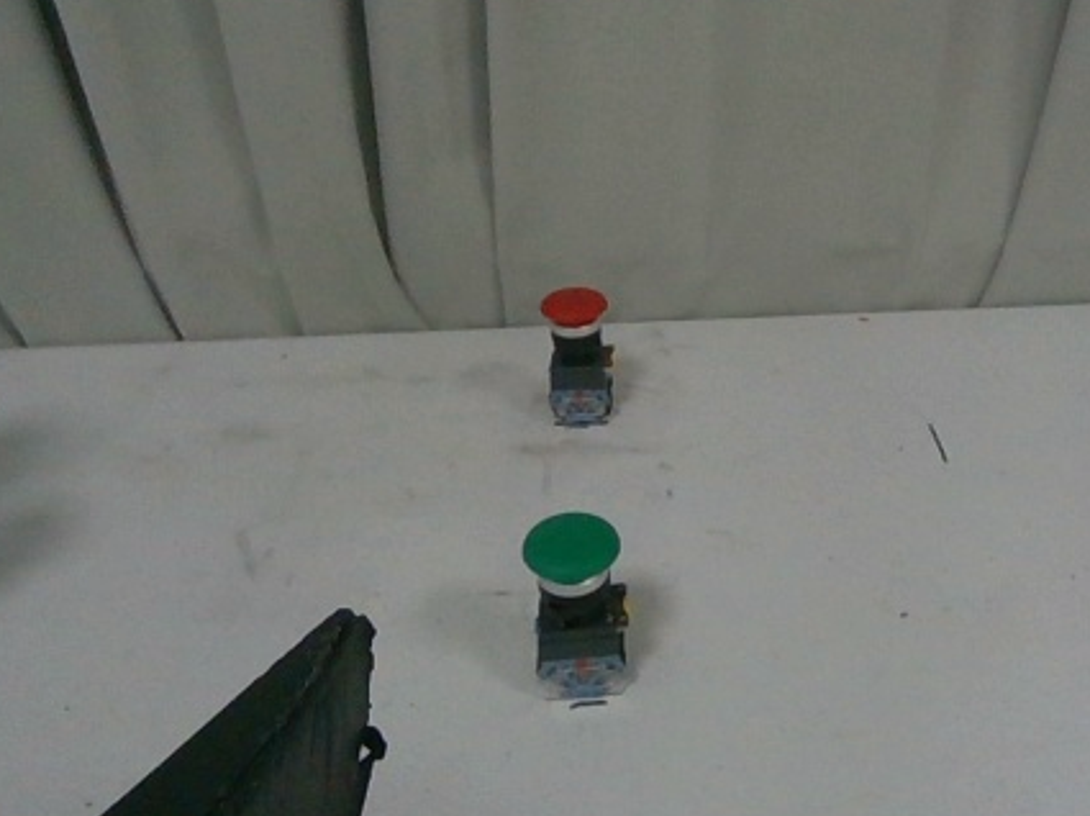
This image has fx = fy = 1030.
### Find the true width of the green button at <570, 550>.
3.7 centimeters

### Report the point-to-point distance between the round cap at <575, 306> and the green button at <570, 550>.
21.7 centimeters

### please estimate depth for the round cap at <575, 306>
58.1 centimeters

